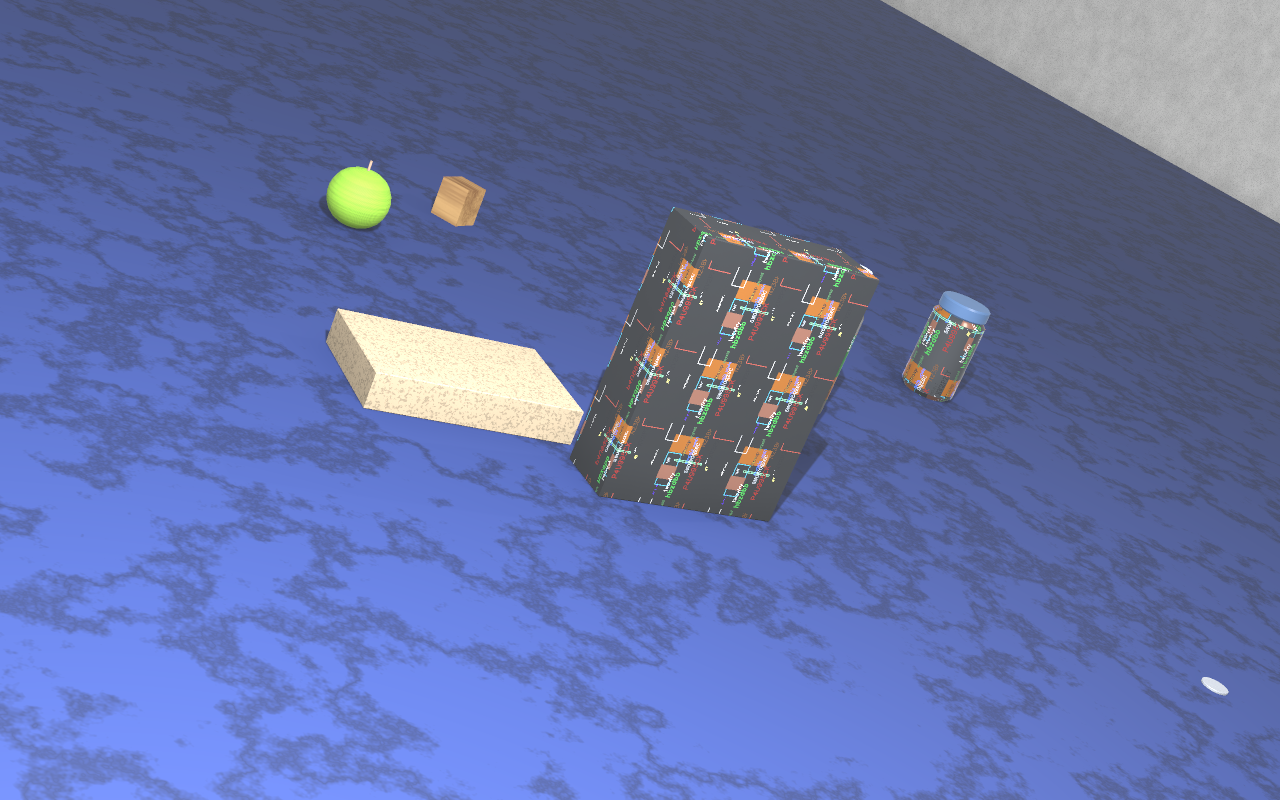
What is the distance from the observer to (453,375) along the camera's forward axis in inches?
52.99

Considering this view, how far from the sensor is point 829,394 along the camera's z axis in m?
1.714

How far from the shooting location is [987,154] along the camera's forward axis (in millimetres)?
3895

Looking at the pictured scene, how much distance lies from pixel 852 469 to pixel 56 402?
744mm

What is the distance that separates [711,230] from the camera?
1.273 metres

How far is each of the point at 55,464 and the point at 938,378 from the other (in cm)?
108.3

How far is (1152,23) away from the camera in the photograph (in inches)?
215.28

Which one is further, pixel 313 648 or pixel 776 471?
pixel 776 471

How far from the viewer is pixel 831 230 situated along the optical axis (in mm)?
2521

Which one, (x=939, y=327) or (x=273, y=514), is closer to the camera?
(x=273, y=514)

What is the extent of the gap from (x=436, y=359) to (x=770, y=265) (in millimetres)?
273

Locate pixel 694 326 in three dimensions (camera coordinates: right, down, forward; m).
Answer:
(0.040, -0.054, 1.284)

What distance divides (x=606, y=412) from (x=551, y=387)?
89 millimetres

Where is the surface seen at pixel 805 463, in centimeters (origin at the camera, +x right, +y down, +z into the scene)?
(14.8, 5.7, 156.8)

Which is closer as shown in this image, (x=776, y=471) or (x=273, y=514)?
(x=273, y=514)

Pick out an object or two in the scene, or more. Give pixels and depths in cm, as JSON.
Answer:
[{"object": "block", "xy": [458, 201], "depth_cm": 181.5}, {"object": "coin", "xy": [1214, 686], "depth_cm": 144.8}]

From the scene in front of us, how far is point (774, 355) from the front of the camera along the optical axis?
4.356ft

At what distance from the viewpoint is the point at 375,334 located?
136.2cm
